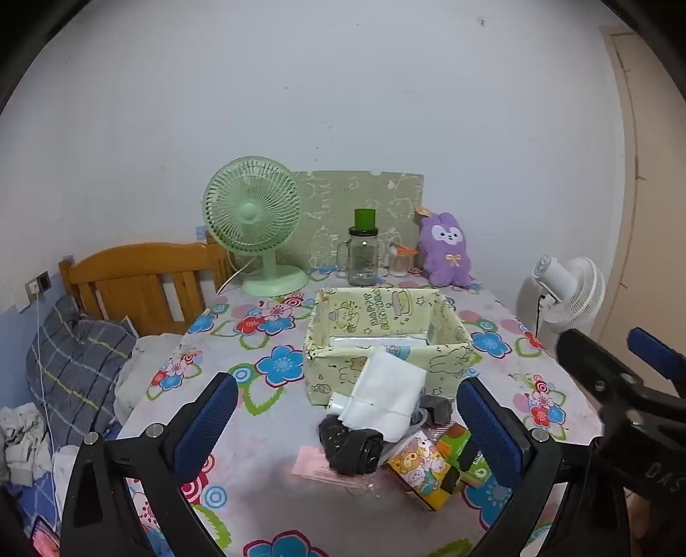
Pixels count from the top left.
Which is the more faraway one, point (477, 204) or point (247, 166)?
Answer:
point (477, 204)
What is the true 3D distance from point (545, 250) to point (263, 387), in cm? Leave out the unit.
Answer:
101.9
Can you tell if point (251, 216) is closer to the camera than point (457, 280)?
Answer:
Yes
